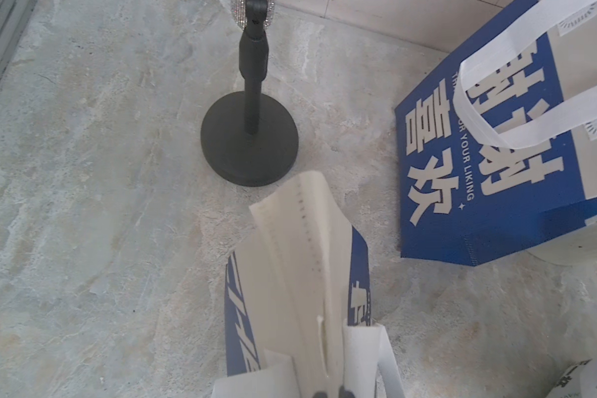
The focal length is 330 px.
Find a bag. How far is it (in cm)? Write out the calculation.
Position in the image: (523, 158)
Endpoints: (496, 15), (595, 222)
Apparent size = sqrt((595 - 496)^2 + (222 - 15)^2) = 229 px
Real size ≈ 20.0 cm
Depth = focal length * real size / apparent size = 330 * 20.0 / 229 = 28.8 cm
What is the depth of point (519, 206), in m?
0.274
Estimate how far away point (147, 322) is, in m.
0.315
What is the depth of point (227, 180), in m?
0.374
